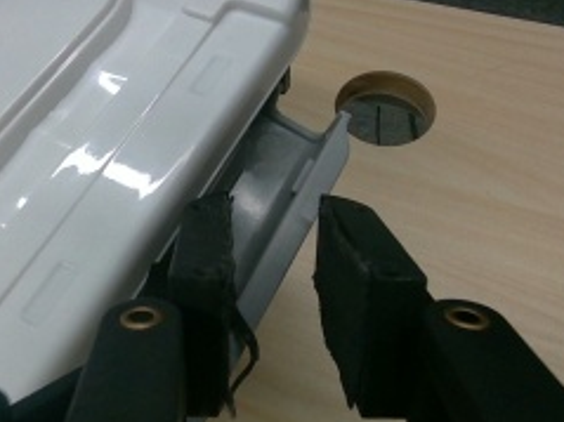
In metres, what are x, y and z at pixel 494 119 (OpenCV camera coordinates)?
(0.103, -0.045, 0.263)

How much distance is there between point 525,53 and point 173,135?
24.8 cm

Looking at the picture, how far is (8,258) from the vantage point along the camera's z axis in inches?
3.48

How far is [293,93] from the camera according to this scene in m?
0.273

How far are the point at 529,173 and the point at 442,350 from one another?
0.206m

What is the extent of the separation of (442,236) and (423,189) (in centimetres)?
2.5

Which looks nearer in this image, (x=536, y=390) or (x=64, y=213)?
(x=536, y=390)

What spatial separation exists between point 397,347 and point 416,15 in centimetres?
26.7

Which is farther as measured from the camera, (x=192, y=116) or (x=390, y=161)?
(x=390, y=161)

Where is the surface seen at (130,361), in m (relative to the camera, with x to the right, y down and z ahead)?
(-0.018, 0.018, 0.060)

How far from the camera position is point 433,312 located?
0.074 m

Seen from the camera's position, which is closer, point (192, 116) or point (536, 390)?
point (536, 390)

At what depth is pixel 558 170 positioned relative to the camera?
247 mm

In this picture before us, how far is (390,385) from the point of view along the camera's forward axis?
0.080m

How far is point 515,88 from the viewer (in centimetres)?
27.2

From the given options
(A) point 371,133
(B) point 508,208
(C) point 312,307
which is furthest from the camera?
(A) point 371,133

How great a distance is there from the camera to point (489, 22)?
11.68 inches

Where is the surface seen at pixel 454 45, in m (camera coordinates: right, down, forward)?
(0.093, -0.090, 0.288)

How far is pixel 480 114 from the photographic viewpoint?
0.264 metres

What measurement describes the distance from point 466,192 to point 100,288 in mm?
194

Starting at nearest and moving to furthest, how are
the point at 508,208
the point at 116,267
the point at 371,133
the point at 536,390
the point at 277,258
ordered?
the point at 536,390 → the point at 116,267 → the point at 277,258 → the point at 508,208 → the point at 371,133

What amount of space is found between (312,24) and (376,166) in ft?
0.338

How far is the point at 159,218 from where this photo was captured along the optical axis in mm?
93
